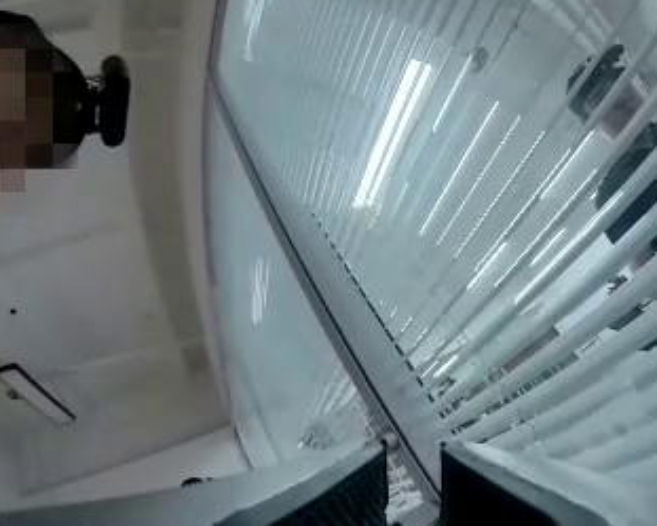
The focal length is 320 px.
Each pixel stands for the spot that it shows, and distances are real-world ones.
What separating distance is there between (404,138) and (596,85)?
179 mm

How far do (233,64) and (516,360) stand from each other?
2.798 ft

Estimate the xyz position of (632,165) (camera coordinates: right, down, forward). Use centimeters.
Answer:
(17.4, -6.1, 13.0)

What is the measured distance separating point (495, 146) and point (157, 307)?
9.763 ft

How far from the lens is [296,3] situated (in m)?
0.43

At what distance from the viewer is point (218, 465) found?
303.5 cm

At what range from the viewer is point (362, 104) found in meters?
0.34

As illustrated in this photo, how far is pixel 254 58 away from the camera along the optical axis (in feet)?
1.98

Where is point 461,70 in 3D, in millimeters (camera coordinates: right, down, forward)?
(101, -160, 224)

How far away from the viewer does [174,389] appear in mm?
3479

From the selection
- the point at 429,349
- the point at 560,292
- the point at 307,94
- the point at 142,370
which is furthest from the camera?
the point at 142,370

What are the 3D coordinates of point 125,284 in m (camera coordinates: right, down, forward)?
(-1.577, 0.148, 2.377)

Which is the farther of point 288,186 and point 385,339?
point 288,186

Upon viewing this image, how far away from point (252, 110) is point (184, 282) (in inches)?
90.95

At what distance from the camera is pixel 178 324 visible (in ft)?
9.64

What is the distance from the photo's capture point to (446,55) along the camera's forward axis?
232mm

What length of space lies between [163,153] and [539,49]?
211.8cm

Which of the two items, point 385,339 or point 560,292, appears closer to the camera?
point 560,292

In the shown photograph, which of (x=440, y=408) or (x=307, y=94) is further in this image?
(x=307, y=94)

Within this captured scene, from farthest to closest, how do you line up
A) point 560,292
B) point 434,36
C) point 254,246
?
point 254,246, point 434,36, point 560,292

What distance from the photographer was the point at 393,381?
0.35 m

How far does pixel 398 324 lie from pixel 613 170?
0.867 feet

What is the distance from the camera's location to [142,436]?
10.806 feet
